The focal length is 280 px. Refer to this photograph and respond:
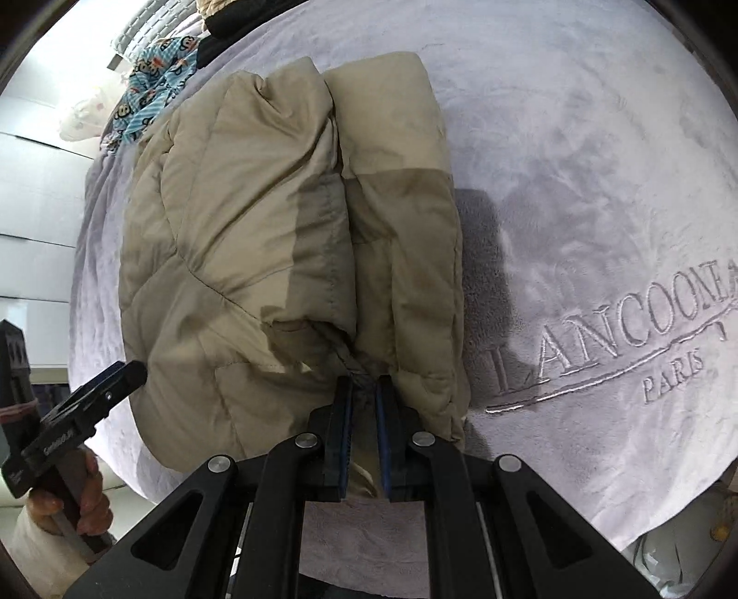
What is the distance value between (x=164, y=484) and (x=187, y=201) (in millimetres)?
358

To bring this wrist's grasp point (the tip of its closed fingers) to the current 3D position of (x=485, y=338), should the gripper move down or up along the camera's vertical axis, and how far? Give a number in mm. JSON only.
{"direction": "up", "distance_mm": 24}

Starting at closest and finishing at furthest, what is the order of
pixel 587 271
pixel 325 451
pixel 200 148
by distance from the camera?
pixel 325 451
pixel 587 271
pixel 200 148

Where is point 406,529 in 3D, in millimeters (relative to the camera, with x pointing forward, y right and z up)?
(136, 28, -132)

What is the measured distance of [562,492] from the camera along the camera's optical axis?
0.101m

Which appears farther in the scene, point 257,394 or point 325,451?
point 257,394

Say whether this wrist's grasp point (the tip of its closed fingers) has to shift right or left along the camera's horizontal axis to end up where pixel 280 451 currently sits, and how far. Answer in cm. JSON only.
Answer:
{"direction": "left", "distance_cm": 2.4}

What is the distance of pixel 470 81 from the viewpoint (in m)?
0.158

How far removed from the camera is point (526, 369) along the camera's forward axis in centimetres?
12.4

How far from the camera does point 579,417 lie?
0.348 ft

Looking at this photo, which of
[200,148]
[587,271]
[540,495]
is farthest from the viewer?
[200,148]

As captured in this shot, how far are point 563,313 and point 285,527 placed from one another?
0.487ft

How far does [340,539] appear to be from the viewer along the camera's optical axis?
6.04 inches

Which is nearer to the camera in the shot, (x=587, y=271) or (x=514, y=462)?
(x=514, y=462)

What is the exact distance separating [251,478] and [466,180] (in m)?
0.189

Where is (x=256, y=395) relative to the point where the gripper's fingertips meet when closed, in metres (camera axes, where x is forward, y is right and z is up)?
(0.001, -0.053, -0.003)

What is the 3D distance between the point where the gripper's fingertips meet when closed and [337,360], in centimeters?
2.1

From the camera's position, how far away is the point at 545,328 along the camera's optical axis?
12.3cm

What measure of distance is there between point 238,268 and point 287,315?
0.037m

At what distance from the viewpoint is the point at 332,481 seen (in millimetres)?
65

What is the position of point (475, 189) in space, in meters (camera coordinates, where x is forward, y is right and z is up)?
(0.155, 0.071, 0.078)

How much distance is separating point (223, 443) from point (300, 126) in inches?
7.21

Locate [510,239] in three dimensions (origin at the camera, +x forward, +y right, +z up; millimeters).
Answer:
(139, 83, 42)

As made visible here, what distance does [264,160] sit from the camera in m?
0.128

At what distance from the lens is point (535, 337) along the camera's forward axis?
0.125 metres

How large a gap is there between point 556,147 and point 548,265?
89mm

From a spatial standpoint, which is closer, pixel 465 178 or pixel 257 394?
pixel 257 394
